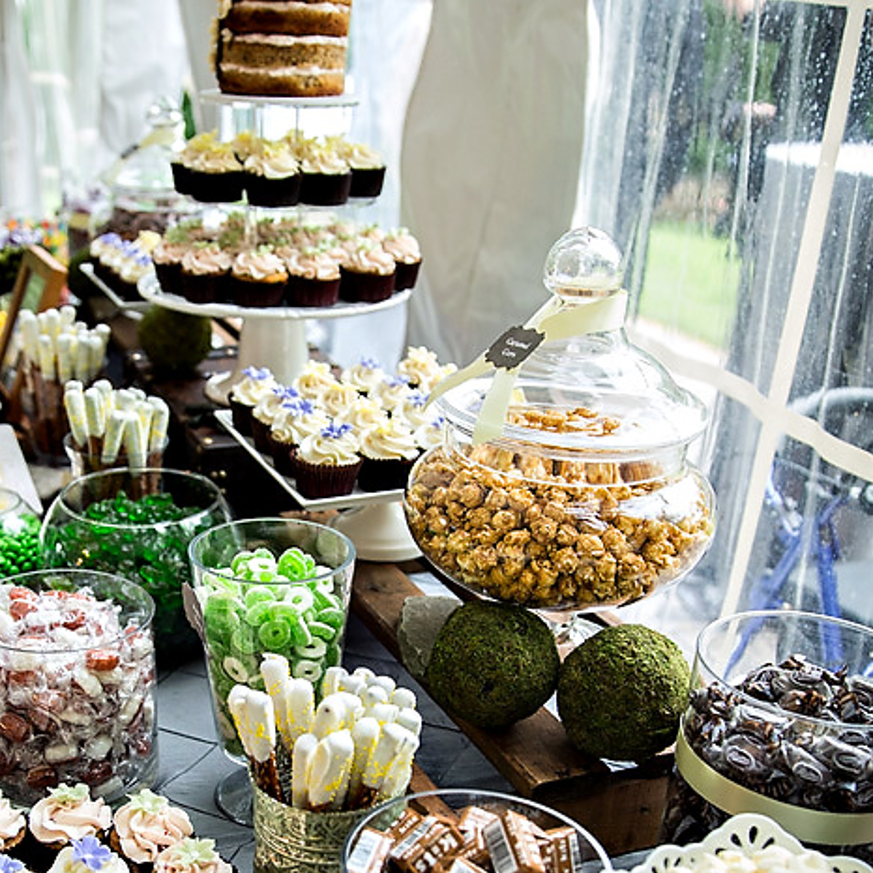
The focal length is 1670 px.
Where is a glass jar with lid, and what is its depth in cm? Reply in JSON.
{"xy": [566, 456], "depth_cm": 122.8}
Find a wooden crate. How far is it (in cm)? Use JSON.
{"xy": [538, 742], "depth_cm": 122.7}
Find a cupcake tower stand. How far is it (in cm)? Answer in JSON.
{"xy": [293, 355], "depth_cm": 181.7}
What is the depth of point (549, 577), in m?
1.214
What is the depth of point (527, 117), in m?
1.766
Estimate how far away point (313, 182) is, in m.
1.747
